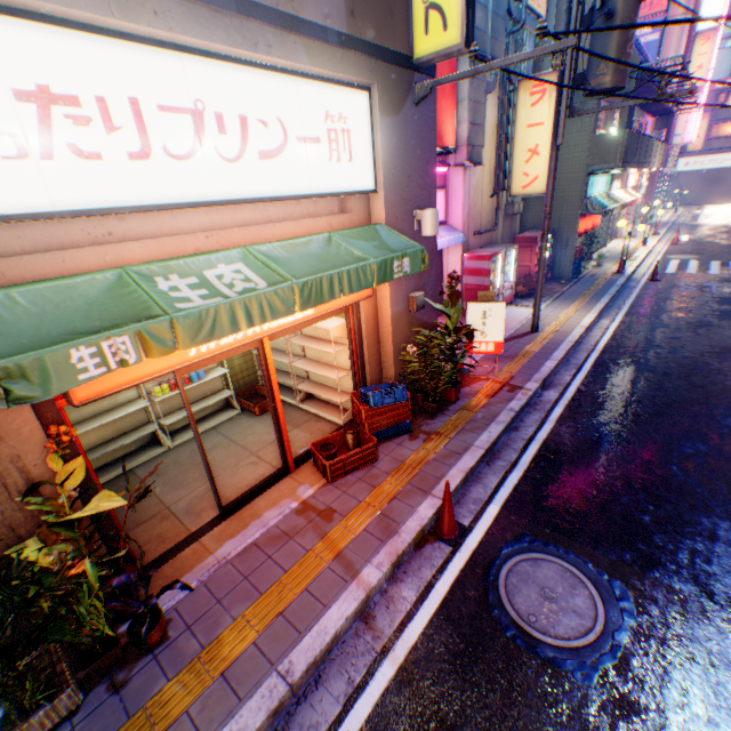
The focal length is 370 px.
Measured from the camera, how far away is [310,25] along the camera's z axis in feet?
13.6

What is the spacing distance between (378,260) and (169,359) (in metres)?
2.77

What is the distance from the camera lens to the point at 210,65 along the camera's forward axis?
3570 mm

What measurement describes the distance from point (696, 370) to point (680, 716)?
7.67 meters

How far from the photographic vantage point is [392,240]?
5602mm

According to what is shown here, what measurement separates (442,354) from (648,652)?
15.2 feet

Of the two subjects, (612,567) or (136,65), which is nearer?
(136,65)

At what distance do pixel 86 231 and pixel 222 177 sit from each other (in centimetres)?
140

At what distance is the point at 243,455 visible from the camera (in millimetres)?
6500

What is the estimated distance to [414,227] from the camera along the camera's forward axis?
6465mm

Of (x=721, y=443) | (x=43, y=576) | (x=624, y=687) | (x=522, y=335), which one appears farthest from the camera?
(x=522, y=335)

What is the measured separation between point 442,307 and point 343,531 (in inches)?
181

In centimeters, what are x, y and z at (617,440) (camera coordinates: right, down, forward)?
(436, 130, 633)

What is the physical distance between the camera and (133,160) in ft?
10.7

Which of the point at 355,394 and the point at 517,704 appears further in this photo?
the point at 355,394

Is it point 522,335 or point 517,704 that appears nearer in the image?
point 517,704

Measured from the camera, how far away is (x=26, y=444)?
10.6ft

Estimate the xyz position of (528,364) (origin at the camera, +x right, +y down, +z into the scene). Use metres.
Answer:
(3.91, -0.01, 8.79)

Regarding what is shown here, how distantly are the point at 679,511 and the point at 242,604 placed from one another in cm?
567

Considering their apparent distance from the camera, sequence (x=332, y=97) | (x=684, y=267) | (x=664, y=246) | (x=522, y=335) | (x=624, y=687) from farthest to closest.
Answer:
1. (x=664, y=246)
2. (x=684, y=267)
3. (x=522, y=335)
4. (x=332, y=97)
5. (x=624, y=687)

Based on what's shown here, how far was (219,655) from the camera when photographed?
141 inches

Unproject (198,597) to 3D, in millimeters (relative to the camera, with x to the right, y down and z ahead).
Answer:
(-1897, 2636, 4145)

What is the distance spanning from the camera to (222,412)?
777cm
